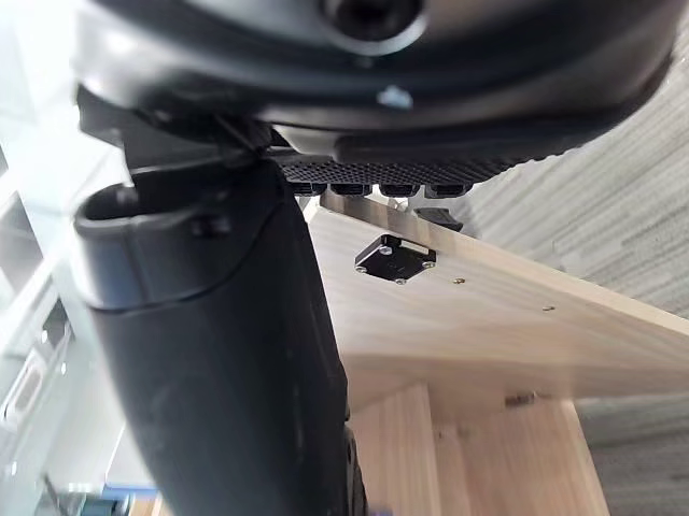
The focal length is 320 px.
Q: what depth is pixel (413, 335) at
Options: 0.46 m | 0.33 m | 0.65 m
A: 0.33 m
Q: Could you check which is nearer to the camera, pixel (424, 328) or pixel (296, 152)?
Options: pixel (424, 328) | pixel (296, 152)
A: pixel (296, 152)
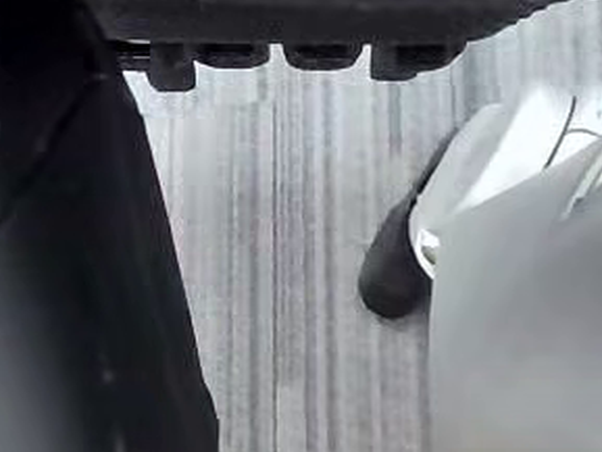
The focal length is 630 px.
Q: what depth is pixel (342, 257) at
Options: 0.95 m | 0.62 m
A: 0.62 m
Q: Could you check which is nearer to the camera, pixel (201, 438) or pixel (367, 240)?
Options: pixel (201, 438) | pixel (367, 240)
A: pixel (201, 438)
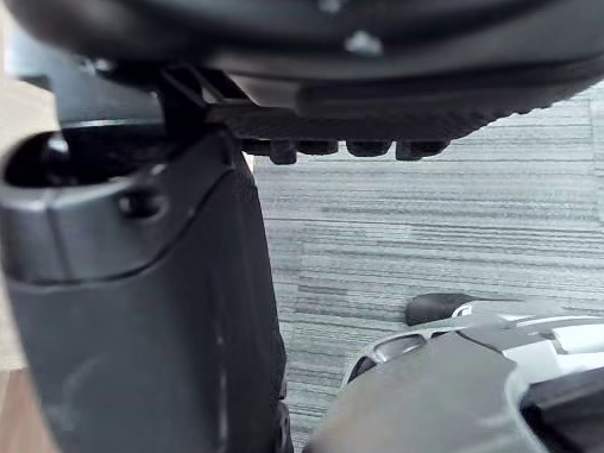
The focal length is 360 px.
Q: what depth is pixel (227, 115) at
Options: 0.07 m | 0.11 m
A: 0.07 m
Q: Could you check which is nearer to the camera, pixel (319, 290) or pixel (213, 104)?
Options: pixel (319, 290) | pixel (213, 104)
A: pixel (213, 104)
